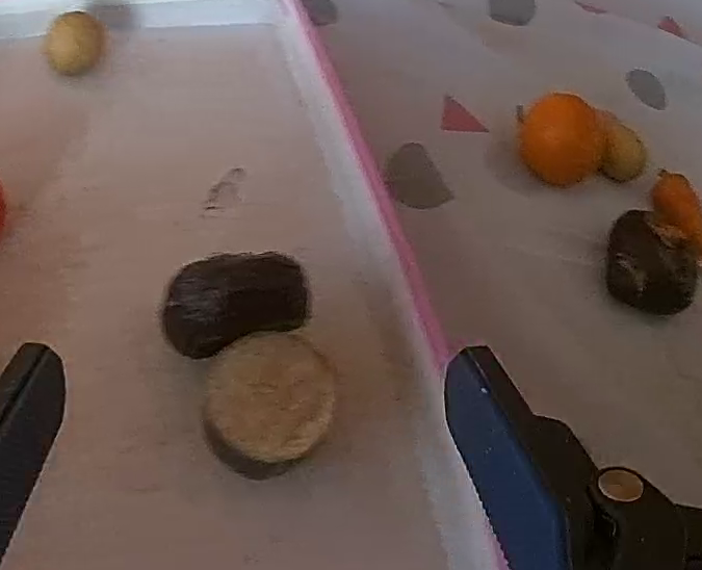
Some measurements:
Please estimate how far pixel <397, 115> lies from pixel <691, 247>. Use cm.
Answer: It's about 14.3 centimeters.
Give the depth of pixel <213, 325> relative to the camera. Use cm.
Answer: 16.3 centimeters.
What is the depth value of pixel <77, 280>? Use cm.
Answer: That's 19.4 centimeters.
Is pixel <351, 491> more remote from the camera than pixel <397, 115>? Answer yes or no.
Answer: no
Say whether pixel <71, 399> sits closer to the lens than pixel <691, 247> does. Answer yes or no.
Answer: yes
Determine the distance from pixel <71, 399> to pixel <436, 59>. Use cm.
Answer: I'd say 23.5 centimeters.
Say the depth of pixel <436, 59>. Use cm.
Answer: Its depth is about 30.7 centimeters.
